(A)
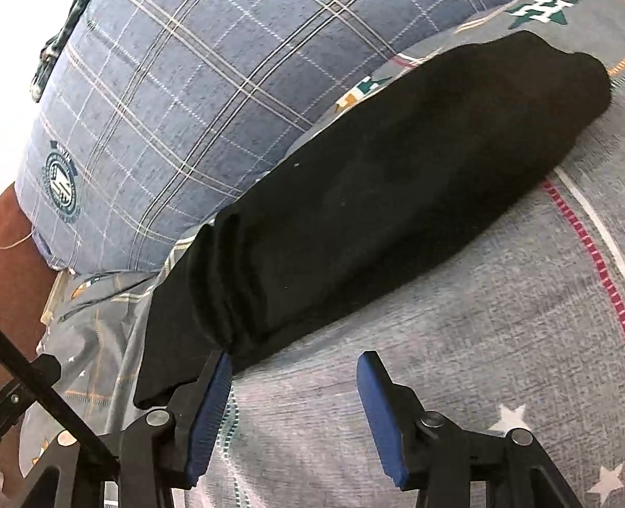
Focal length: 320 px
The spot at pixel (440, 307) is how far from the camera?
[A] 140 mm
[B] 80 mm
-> [A]
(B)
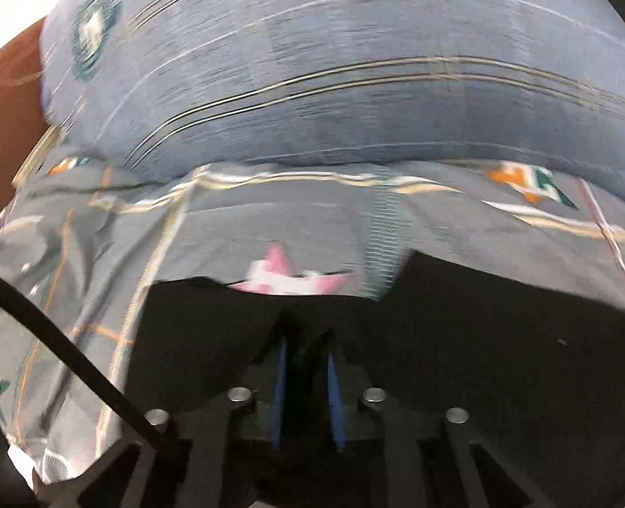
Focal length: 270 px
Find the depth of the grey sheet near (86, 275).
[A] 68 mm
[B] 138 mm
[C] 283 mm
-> [C]
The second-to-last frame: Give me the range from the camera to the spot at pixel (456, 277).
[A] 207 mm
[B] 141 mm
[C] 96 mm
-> [B]
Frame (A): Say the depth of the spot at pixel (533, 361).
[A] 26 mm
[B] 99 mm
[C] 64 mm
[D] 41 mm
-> [B]
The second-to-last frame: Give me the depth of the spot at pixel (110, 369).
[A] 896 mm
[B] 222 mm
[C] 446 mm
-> [C]
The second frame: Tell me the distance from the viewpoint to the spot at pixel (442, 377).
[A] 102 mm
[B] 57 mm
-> [A]
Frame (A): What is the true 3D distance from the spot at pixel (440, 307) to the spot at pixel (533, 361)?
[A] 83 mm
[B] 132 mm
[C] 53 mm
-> [C]
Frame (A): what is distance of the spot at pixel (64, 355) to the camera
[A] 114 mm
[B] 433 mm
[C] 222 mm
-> [B]
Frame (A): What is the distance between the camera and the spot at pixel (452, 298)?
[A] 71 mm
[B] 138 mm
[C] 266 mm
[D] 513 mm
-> [B]
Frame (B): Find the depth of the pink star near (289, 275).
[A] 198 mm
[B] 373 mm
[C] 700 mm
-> [A]
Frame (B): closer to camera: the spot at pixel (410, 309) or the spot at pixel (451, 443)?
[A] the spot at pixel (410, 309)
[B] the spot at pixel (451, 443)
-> [B]
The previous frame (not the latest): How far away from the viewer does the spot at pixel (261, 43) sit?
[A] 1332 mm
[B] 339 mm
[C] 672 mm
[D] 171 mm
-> [B]
